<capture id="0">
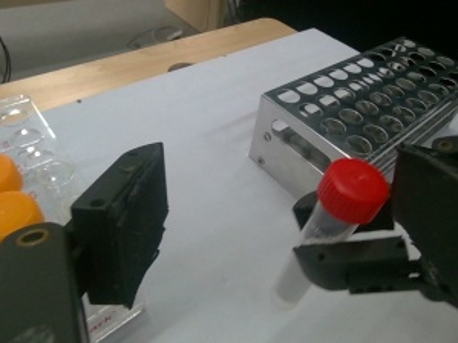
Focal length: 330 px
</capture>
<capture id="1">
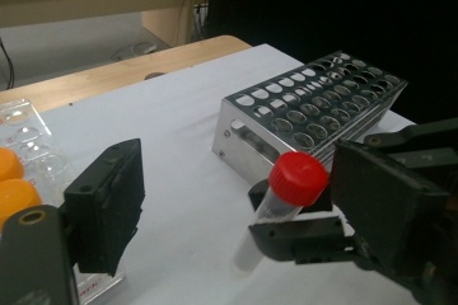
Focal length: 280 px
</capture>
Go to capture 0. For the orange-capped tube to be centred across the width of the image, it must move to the right.
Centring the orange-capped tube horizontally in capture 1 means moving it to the right.
